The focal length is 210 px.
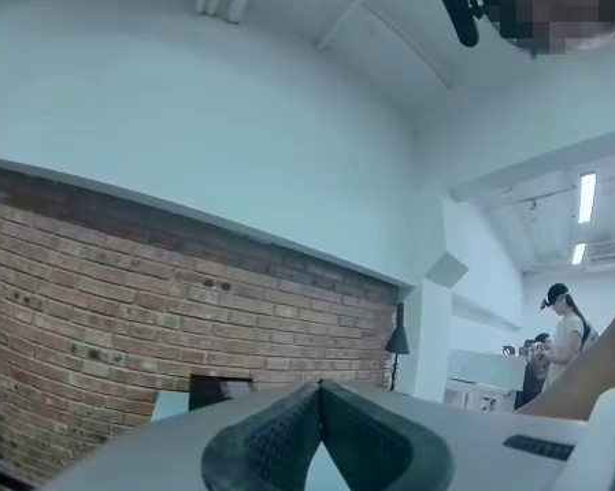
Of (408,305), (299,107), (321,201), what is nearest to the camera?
(321,201)

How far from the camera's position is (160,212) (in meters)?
0.745

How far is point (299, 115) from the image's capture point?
1.049 metres

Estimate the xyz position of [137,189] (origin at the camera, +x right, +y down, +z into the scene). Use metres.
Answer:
(-0.582, -0.212, 0.607)

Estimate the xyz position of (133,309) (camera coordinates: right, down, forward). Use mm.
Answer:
(-641, 212, 608)

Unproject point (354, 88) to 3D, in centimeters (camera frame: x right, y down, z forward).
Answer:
(34.0, -123.4, 141.9)

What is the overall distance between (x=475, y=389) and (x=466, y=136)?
1.921 metres

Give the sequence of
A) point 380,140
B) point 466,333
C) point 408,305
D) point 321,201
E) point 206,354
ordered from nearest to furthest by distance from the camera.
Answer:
point 206,354 < point 321,201 < point 408,305 < point 380,140 < point 466,333

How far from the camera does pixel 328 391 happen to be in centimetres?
8.6

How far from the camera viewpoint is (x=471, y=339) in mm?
1808

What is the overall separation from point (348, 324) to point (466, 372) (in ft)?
3.889

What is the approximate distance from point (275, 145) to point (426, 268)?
109.5cm

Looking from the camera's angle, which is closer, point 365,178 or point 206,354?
point 206,354

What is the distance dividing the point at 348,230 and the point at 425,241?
1.961 feet

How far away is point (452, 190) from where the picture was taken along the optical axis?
1317mm

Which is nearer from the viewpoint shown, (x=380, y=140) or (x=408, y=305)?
(x=408, y=305)

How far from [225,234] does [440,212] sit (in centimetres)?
126.6

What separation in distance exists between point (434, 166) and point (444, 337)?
1301mm

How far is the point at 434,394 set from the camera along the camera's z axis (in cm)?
99.3

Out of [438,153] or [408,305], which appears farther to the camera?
[438,153]

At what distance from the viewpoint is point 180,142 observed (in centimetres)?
71.5

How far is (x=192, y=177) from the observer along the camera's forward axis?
2.337 ft

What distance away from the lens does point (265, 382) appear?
75.9 cm
